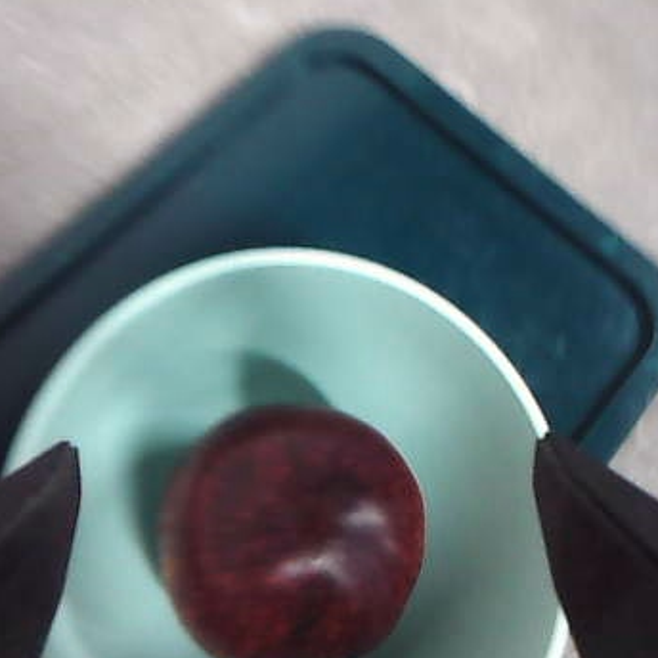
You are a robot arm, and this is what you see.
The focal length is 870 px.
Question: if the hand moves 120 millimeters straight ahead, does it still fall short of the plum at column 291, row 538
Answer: No

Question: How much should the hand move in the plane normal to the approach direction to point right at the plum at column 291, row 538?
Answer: 5 millimeters left / 51 millimeters down

